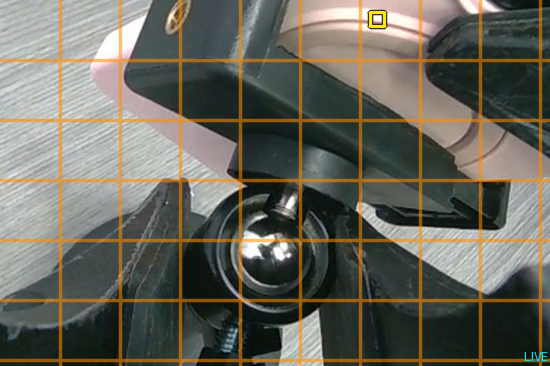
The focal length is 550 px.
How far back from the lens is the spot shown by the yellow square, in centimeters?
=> Estimated at 9.3 centimeters.
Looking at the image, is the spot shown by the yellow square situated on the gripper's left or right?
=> Right, that's it.
